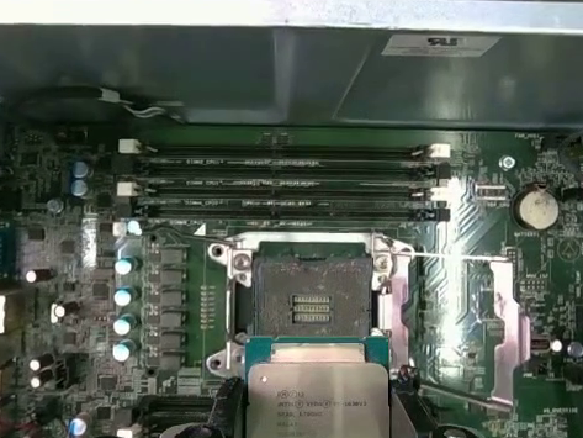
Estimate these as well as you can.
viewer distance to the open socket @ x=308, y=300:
244 mm
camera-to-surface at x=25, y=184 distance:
244 mm
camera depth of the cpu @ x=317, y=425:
148 mm
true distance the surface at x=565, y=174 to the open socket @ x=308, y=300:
147 mm
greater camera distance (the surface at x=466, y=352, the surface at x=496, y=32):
the surface at x=466, y=352
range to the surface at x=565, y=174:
251 mm
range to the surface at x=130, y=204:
228 mm
